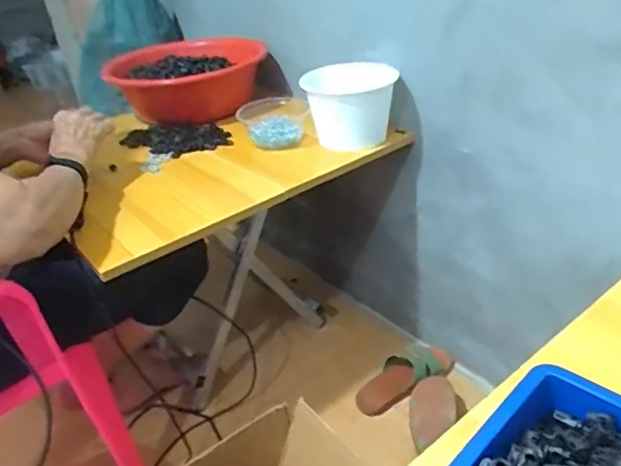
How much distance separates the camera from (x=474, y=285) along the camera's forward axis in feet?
3.436

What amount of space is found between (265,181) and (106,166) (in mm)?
288

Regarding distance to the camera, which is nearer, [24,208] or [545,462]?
[545,462]

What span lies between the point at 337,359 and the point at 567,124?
69.6cm

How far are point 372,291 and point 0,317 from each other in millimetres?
804

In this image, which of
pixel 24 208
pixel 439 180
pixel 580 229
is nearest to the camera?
pixel 24 208

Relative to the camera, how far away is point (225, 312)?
3.609 ft

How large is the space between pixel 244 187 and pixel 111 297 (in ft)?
1.052

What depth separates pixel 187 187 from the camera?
101.8 centimetres

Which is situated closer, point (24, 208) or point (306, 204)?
point (24, 208)

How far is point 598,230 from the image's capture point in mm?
776

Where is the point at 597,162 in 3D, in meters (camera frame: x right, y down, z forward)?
(0.383, -0.094, 0.740)

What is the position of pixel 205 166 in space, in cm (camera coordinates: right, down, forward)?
(-19.5, -12.3, 103.4)

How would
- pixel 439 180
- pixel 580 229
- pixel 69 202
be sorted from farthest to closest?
1. pixel 439 180
2. pixel 580 229
3. pixel 69 202

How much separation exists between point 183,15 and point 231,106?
1.727ft

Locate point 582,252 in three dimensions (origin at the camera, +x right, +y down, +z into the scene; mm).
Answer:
(401, 29, 819)

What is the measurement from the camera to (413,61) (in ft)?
3.075

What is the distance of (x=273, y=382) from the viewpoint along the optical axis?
3.925 ft

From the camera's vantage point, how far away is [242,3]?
1.237m

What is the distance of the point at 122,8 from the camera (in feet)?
4.665

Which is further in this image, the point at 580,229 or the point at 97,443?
the point at 97,443

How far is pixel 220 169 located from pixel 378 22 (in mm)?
386

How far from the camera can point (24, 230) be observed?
0.657 metres
